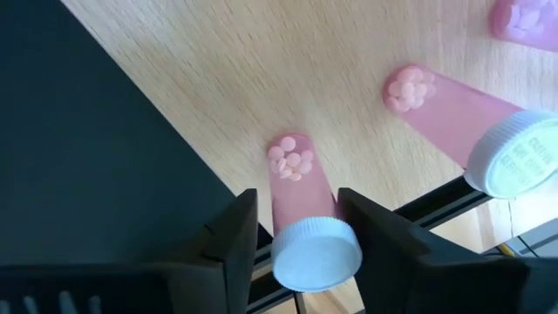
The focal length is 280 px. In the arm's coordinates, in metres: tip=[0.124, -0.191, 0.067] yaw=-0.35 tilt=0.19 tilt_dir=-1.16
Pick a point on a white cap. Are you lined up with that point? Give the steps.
White cap: at (304, 221)
Where the gripper would land: (305, 204)
Gap right in the image ≈ -0.007 m
Gap up in the image ≈ 0.016 m (measured in the arm's xy plane; from this camera angle, the point appears below the landing spot)
Image right, in the arm's axes = (cos(yaw), sin(yaw)) = (cos(-0.35), sin(-0.35)) = (0.939, -0.343)
Image up, in the arm's axes = (-sin(yaw), cos(yaw)) = (0.343, 0.939)
Move = gap right × image right + gap up × image up = -0.007 × (0.939, -0.343) + 0.016 × (0.343, 0.939) = (-0.001, 0.017) m
New position = tip + move = (0.124, -0.191) + (-0.001, 0.017) = (0.123, -0.174) m
Length of the move = √((-0.001)² + 0.017²) = 0.017 m
Lined up (within 0.02 m)? 0.017 < 0.02, so yes
